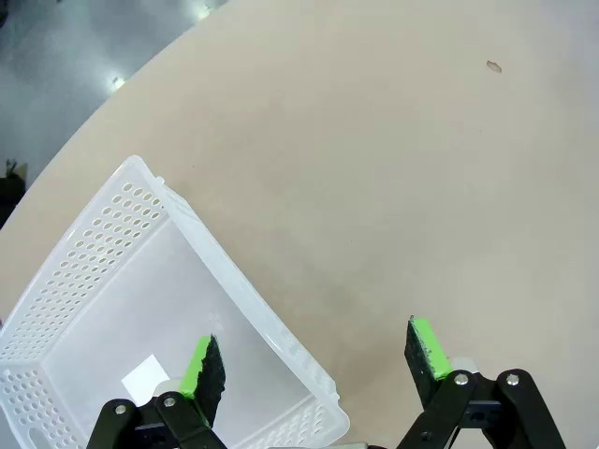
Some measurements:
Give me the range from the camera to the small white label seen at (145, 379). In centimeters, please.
That's 25.5 centimeters.
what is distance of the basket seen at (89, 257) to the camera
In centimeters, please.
It's 23.7 centimeters away.
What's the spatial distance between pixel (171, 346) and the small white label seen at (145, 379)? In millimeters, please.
Around 45 millimeters, point to point.
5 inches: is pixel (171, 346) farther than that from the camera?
Yes.
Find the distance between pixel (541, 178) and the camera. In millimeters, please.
Estimated at 224 millimeters.
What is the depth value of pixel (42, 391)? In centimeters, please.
It's 25.7 centimeters away.
